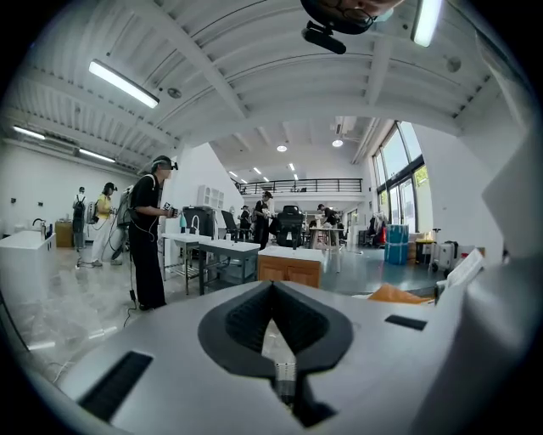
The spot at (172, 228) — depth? 226.4cm.
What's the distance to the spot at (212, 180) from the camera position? 424.8cm.
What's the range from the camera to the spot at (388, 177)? 386.2cm.
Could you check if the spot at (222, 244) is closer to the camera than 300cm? Yes.
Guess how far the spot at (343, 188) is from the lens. 573.0cm.
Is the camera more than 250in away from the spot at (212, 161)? No.
